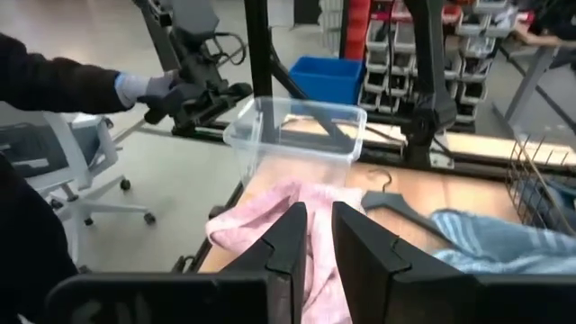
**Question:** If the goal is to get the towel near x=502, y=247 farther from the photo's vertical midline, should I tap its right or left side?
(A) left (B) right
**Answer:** (A) left

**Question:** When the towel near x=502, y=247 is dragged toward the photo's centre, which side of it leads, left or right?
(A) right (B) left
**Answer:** (B) left

